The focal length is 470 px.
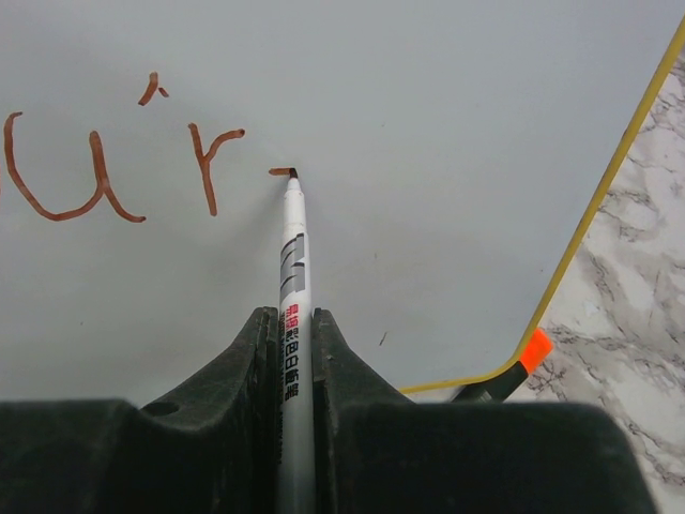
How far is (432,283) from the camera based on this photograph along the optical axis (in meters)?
0.248

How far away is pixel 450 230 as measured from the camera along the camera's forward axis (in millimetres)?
228

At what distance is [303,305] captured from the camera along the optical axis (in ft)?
0.453

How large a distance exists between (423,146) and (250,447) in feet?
0.494

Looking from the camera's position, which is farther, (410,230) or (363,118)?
(410,230)

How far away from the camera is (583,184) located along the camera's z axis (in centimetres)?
23.4

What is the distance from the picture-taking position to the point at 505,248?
0.809 feet

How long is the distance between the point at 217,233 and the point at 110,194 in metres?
0.045

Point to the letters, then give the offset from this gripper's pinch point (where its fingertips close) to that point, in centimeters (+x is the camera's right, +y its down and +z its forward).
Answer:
(50, 167), offset (-9.0, -5.2, 1.1)

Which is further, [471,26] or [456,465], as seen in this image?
[471,26]

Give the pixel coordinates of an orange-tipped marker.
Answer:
[531, 352]

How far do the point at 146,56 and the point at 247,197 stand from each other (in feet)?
0.208

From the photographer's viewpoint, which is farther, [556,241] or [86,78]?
[556,241]

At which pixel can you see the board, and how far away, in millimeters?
(394,129), 188 millimeters

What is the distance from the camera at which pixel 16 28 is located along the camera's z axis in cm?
13.3

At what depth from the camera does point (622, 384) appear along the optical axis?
0.391 meters

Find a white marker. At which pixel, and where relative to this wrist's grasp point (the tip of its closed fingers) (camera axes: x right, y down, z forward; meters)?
[290, 268], offset (-0.002, -0.017, 0.000)

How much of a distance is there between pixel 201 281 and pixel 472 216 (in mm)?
131

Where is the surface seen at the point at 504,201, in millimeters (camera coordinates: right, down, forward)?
(77, -26, 227)

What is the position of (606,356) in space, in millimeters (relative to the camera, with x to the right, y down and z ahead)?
(217, 82, 394)

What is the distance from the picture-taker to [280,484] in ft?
0.323
